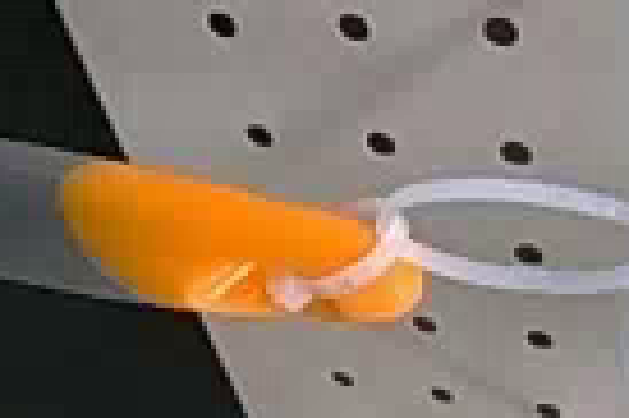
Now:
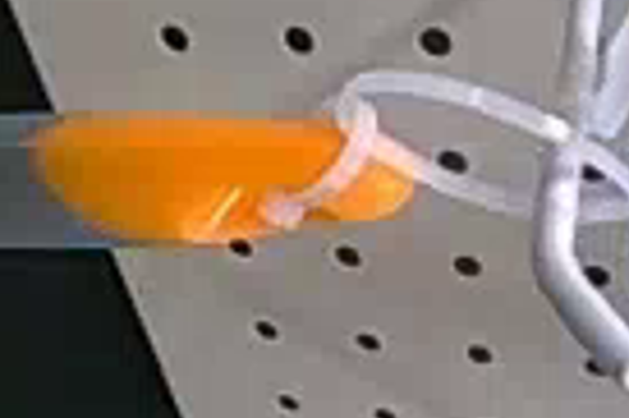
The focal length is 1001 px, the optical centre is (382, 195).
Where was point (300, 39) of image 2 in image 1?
[355, 26]
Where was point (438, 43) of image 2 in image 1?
[504, 34]
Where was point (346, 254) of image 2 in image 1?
hidden
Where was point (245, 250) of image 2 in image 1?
hidden
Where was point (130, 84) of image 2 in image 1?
[175, 68]
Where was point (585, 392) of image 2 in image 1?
out of view
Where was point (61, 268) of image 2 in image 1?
hidden
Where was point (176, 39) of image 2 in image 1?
[224, 25]
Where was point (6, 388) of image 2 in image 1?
[57, 352]
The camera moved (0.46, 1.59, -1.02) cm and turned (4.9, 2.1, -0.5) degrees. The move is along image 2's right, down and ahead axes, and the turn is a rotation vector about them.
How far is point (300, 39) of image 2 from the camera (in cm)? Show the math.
Same point in image 1: (355, 26)
Lens distortion: small
Corrected for the turn = (355, 26) rotated by (-4.9, -2.1, 0.5) degrees = (320, 112)
Parallax in y = 112 − 39 = 73 px
Pixels from centre = 112 − 195 = -83 px
Depth = (focal length × move down − pixels from centre × move ahead) / parallax = (1001 × 1.59 − (-83) × (-1.02)) / 73 = (1591.59 − 84.66) / 73 = 1506.93 / 73 = 20.6 cm
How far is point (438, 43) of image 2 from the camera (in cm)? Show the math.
Same point in image 1: (504, 34)
Lens distortion: small
Corrected for the turn = (504, 34) rotated by (-4.9, -2.1, 0.5) degrees = (467, 122)
Parallax in y = 122 − 43 = 79 px
Pixels from centre = 122 − 195 = -73 px
Depth = (focal length × move down − pixels from centre × move ahead) / parallax = (1001 × 1.59 − (-73) × (-1.02)) / 79 = (1591.59 − 74.46) / 79 = 1517.13 / 79 = 19.2 cm
